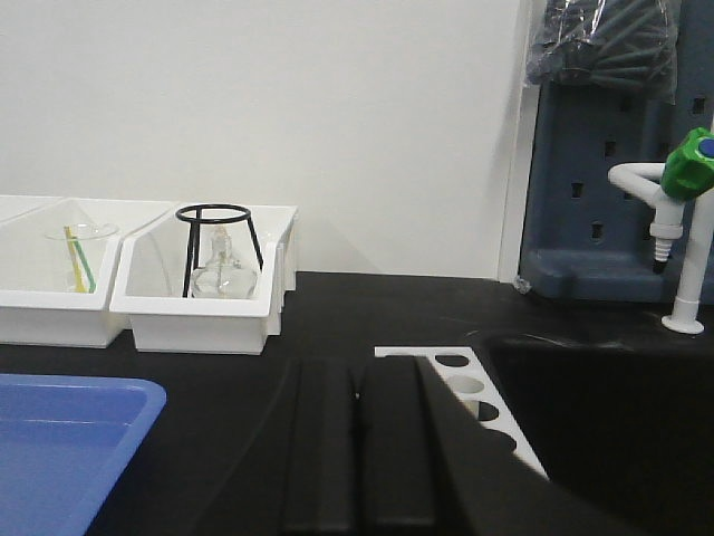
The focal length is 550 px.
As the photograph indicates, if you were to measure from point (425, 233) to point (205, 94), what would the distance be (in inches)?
14.25

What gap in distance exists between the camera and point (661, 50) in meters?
0.628

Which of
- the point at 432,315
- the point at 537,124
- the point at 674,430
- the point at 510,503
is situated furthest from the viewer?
the point at 537,124

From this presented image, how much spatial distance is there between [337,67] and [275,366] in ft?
1.354

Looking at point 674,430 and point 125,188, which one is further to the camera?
point 125,188

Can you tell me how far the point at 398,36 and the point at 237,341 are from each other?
0.445 meters

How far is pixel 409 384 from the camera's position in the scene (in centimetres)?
10.2

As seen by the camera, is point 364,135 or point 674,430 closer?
point 674,430

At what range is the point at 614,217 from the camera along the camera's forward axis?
75.2 cm

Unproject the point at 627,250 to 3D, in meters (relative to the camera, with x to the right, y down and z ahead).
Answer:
(0.370, -0.004, 0.763)

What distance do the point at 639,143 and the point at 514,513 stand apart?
763 millimetres

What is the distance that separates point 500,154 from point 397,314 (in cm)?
27.2

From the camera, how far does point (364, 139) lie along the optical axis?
0.764 metres

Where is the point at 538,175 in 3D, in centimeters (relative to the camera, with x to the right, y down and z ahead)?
(24.2, -10.4, 74.2)

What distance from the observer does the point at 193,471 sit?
397mm

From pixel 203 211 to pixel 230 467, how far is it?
1.096 feet

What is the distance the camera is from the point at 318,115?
0.757 meters

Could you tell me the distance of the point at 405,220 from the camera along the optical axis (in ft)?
2.610

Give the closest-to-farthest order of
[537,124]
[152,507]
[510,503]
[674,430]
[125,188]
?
1. [510,503]
2. [152,507]
3. [674,430]
4. [537,124]
5. [125,188]

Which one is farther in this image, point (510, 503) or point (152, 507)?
point (152, 507)

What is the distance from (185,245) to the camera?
0.684 meters

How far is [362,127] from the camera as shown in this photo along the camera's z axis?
0.760m

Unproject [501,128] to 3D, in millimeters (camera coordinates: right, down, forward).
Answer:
(196, -170, 754)
